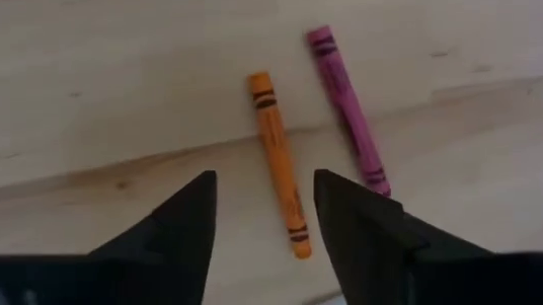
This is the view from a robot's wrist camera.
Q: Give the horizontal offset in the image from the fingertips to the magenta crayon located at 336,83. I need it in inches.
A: right 1.2 in
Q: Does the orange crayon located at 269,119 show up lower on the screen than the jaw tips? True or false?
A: false
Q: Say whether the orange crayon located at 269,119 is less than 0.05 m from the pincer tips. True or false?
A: true
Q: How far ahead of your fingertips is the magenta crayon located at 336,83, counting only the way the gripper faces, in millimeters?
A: approx. 36 mm
